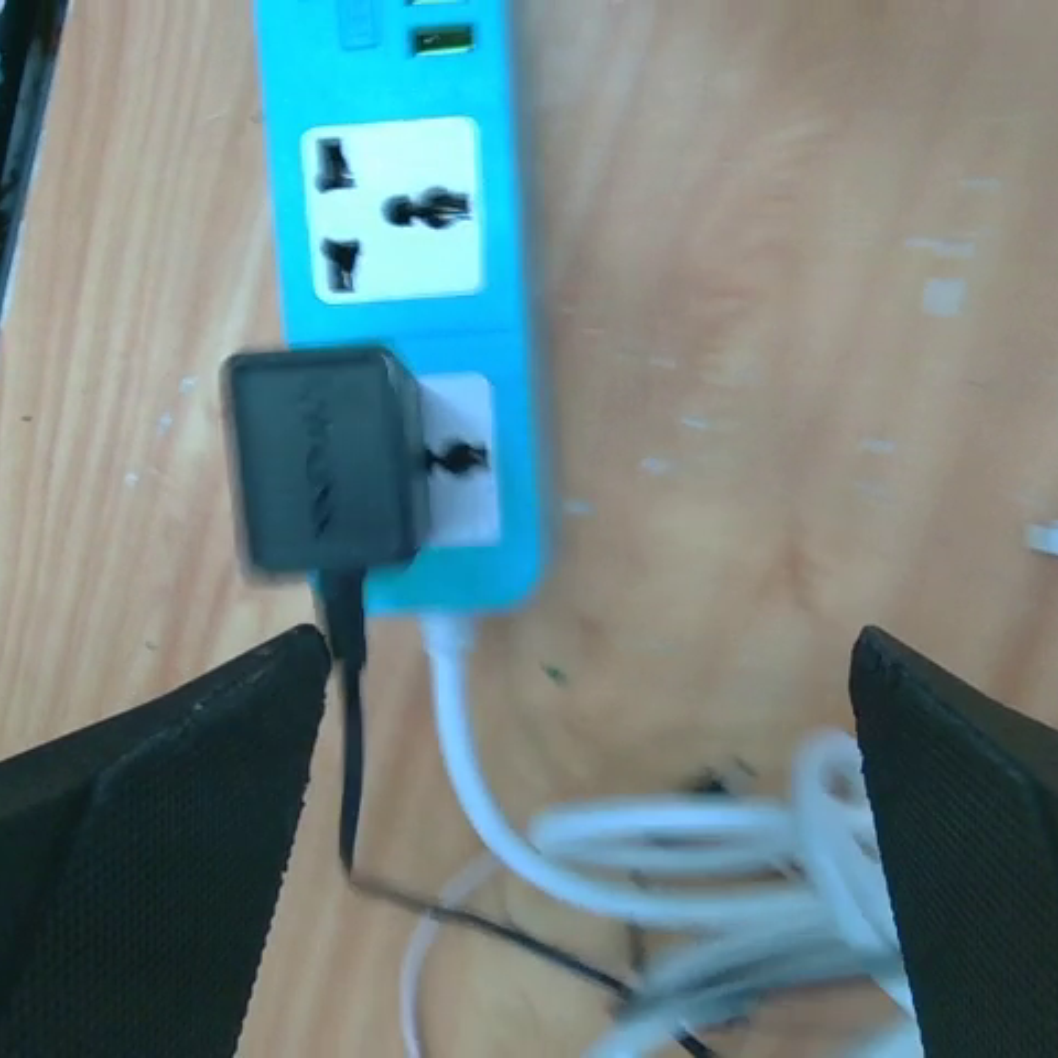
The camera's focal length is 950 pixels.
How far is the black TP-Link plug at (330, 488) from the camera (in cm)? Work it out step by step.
True size ~ 3.4 cm
Opposite edges: (322, 348), (335, 573)
Size in pixels = sqrt((335 - 322)**2 + (573 - 348)**2) = 225 px
Distance = focal length * true size / size in pixels = 950 * 3.4 / 225 = 14.4 cm
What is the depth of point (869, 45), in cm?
21.4
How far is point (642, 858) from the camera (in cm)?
24.4
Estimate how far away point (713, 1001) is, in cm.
25.9
